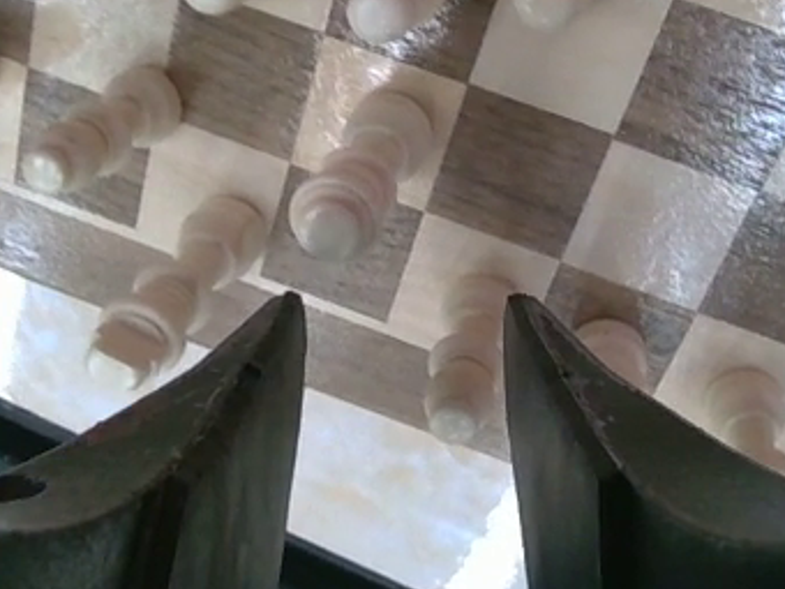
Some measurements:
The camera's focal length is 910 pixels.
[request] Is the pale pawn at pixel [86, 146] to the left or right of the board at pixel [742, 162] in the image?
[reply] left
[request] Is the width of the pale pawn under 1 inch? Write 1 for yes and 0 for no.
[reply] 1
